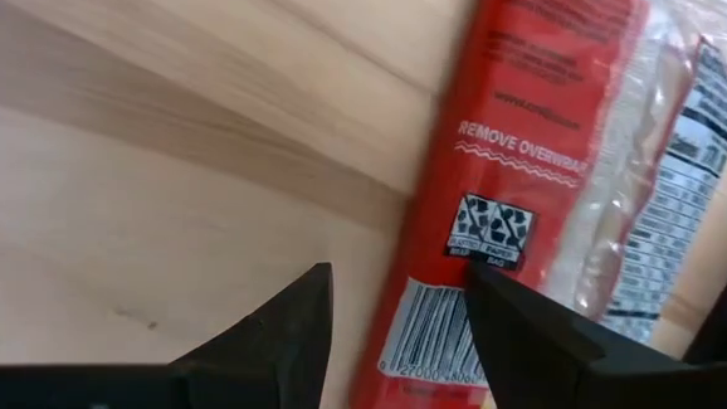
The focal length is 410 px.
> What is the true 3D distance from the bag near (527, 179) to the spot at (54, 45), in inches? A rough figure will do.
5 in.
> Depth check: which is nearer the camera, the spot at (371, 368) or the spot at (54, 45)?
The spot at (54, 45).
> Taking depth into account, what's the distance between the spot at (371, 368) and the spot at (140, 142), in inches? A rough figure will do.
3 in.
> What's the as-the-crow-flies distance from the spot at (370, 72) to the spot at (463, 310), in inches? A rough figure will do.
3 in.
> The spot at (370, 72) — depth, in inches? A rough figure will do.
4 in.
> In this picture, how far from the camera is the spot at (463, 310), in inches? A rough figure will do.
5 in.
